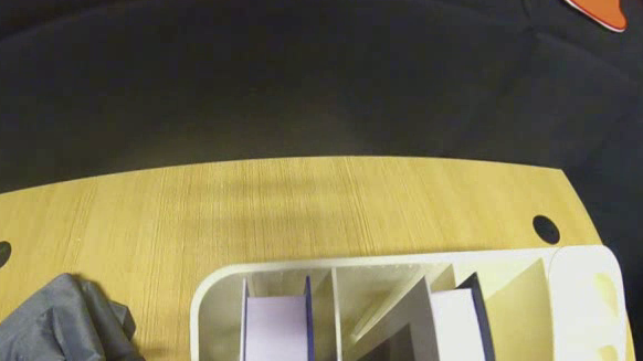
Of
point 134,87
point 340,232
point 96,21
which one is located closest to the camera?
point 96,21

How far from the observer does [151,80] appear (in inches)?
13.32

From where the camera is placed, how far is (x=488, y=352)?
13.0 cm

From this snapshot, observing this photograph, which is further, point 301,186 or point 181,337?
point 301,186

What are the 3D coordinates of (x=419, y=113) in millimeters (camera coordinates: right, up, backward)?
(127, 103, -438)

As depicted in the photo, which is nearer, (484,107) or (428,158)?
(484,107)

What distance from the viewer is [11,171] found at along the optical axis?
0.392m

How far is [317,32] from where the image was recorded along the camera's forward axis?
32.3cm

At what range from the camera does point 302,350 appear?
0.410ft

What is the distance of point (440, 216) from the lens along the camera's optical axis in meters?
0.457

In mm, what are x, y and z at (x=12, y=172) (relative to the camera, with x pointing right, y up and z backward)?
(-460, 52, -396)

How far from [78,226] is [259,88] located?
0.322m

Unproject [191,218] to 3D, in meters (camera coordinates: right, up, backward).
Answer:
(-0.163, -0.051, -0.423)

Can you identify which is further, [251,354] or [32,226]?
[32,226]

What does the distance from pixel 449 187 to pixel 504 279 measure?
0.856 ft

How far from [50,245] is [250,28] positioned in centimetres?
41.0

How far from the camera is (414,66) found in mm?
372

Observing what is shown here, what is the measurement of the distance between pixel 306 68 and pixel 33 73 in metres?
0.291

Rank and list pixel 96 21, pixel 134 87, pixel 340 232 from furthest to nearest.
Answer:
pixel 340 232
pixel 134 87
pixel 96 21

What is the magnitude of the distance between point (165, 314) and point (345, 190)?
286mm

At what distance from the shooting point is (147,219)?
418 millimetres

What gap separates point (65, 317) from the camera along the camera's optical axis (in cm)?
26.1

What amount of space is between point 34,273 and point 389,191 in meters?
0.500
